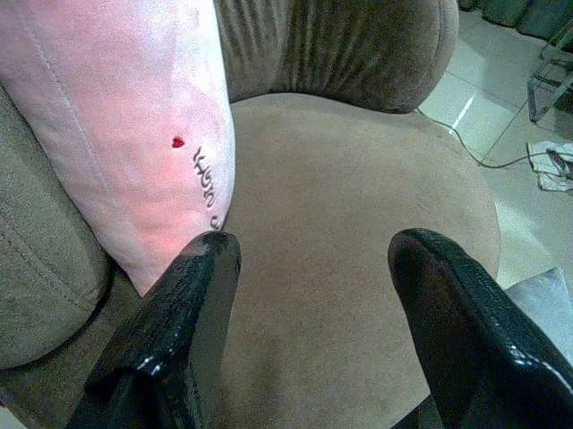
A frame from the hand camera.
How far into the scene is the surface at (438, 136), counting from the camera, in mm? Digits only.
716
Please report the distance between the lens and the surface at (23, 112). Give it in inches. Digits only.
9.1
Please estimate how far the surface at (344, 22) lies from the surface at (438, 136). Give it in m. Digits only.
0.280
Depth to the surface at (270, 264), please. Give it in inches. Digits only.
17.2
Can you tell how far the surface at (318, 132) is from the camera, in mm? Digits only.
648
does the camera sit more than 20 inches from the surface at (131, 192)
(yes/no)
no
